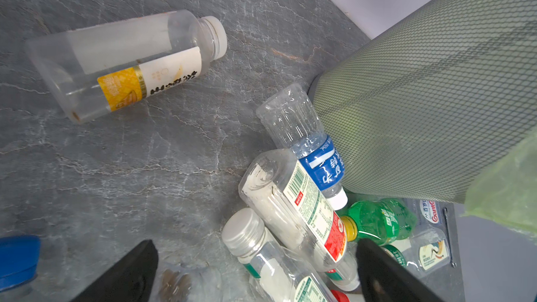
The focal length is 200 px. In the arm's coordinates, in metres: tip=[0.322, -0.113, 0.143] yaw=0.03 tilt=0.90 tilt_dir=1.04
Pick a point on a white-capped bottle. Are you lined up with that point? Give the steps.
White-capped bottle: at (103, 66)
Going straight down, the gripper lands at: (179, 222)
Offset right in the picture ~ -0.075 m
Offset up in the picture ~ 0.106 m
Picture right, in the arm's axes = (cos(yaw), sin(yaw)) = (cos(0.03), sin(0.03)) = (1.000, 0.030)
Picture up, in the arm's axes = (-sin(yaw), cos(yaw)) = (-0.030, 1.000)
Move = offset right * picture right + offset up * picture up = -0.075 * (1.000, 0.030) + 0.106 * (-0.030, 1.000) = (-0.078, 0.104) m
Goal = tip + move = (0.322, -0.113) + (-0.078, 0.104) = (0.244, -0.009) m
Length of the move = sqrt((-0.078)**2 + 0.104**2) = 0.130 m
Lined up (within 0.02 m)? 0.130 >= 0.02, so no
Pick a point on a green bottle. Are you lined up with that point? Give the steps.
Green bottle: at (381, 220)
Going straight down, the gripper lands at: (179, 222)
Offset right in the picture ~ 0.267 m
Offset up in the picture ~ -0.010 m
Picture right, in the arm's axes = (cos(yaw), sin(yaw)) = (cos(0.03), sin(0.03)) = (1.000, 0.030)
Picture up, in the arm's axes = (-sin(yaw), cos(yaw)) = (-0.030, 1.000)
Move = offset right * picture right + offset up * picture up = 0.267 * (1.000, 0.030) + (-0.010) * (-0.030, 1.000) = (0.267, -0.002) m
Goal = tip + move = (0.322, -0.113) + (0.267, -0.002) = (0.589, -0.115) m
Length of the move = sqrt(0.267**2 + (-0.002)**2) = 0.267 m
Lined up (within 0.02 m)? 0.267 >= 0.02, so no
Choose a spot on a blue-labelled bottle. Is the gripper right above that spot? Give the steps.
Blue-labelled bottle: at (287, 115)
Going straight down, the gripper lands at: (179, 222)
Offset right in the picture ~ 0.096 m
Offset up in the picture ~ 0.105 m
Picture right, in the arm's axes = (cos(yaw), sin(yaw)) = (cos(0.03), sin(0.03)) = (1.000, 0.030)
Picture up, in the arm's axes = (-sin(yaw), cos(yaw)) = (-0.030, 1.000)
Move = offset right * picture right + offset up * picture up = 0.096 * (1.000, 0.030) + 0.105 * (-0.030, 1.000) = (0.093, 0.108) m
Goal = tip + move = (0.322, -0.113) + (0.093, 0.108) = (0.415, -0.005) m
Length of the move = sqrt(0.093**2 + 0.108**2) = 0.143 m
Lined up (within 0.02 m)? 0.143 >= 0.02, so no
